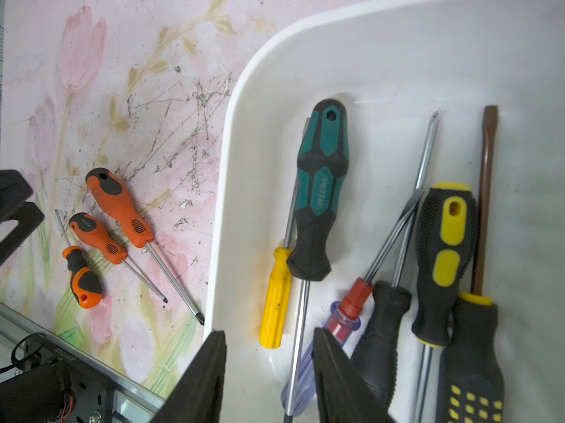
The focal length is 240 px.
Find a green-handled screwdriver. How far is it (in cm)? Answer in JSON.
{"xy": [323, 152], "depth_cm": 14.5}
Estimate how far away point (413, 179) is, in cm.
15.1
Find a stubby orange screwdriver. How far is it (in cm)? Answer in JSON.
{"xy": [89, 228], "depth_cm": 27.4}
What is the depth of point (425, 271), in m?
0.13
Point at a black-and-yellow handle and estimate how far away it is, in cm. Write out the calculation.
Location: (448, 217)
Edges: (439, 346), (450, 182)
Size in the image = √((450 − 439)² + (346 − 182)²) = 164 px
True size ≈ 8.4 cm
Distance from the camera = focal length × true size / size in the image = 240 × 8.4 / 164 = 12.3 cm
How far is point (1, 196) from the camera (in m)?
0.13
